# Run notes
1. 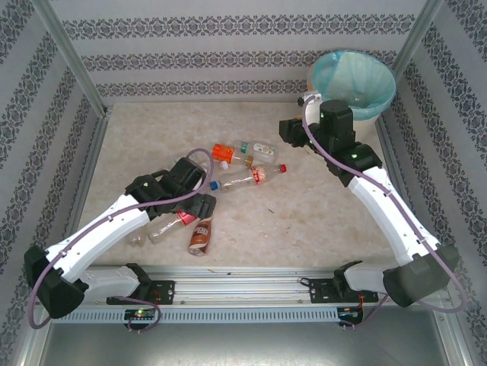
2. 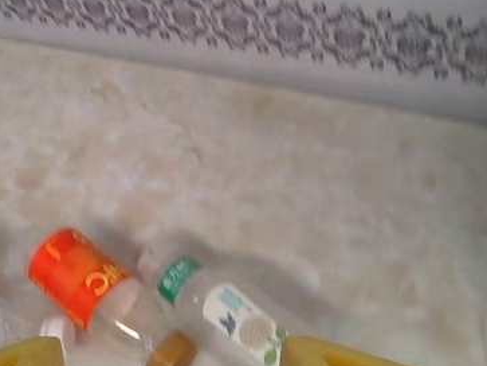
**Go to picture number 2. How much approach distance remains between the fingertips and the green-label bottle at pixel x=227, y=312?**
Roughly 22.5 centimeters.

